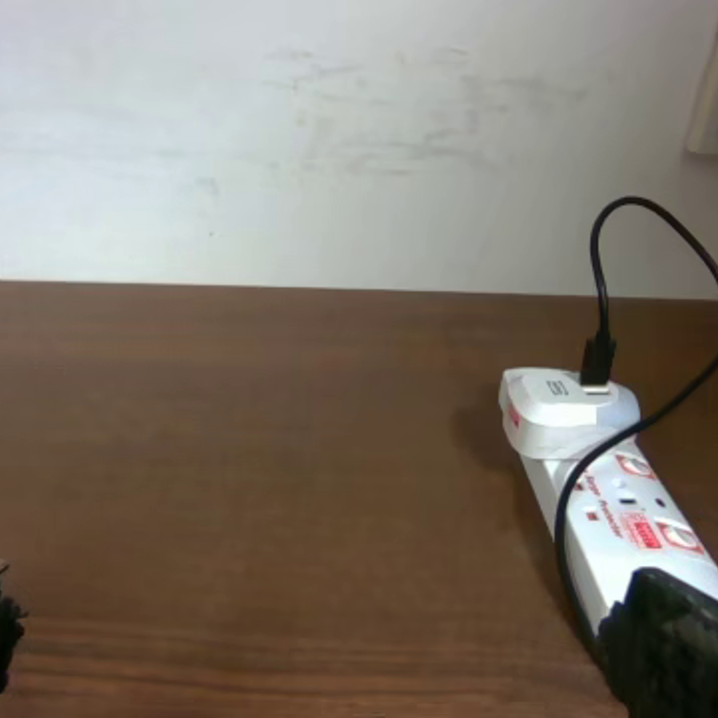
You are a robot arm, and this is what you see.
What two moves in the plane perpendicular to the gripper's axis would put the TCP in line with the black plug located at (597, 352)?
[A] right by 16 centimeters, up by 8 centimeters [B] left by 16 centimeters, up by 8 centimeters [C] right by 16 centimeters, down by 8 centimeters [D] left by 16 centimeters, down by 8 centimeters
[C]
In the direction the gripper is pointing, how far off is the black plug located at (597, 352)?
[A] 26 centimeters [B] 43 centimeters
[A]
